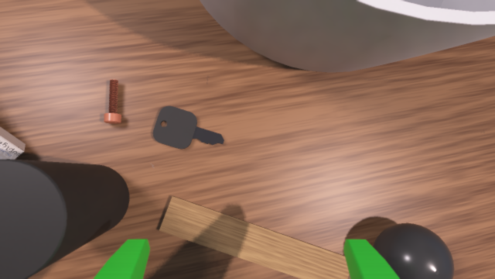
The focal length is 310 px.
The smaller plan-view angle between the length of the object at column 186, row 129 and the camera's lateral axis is 17°.
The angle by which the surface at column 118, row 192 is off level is 90°.
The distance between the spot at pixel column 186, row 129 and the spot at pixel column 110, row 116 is 44 millimetres.
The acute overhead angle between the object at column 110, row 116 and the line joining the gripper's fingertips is 90°.
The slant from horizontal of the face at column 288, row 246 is 0°.
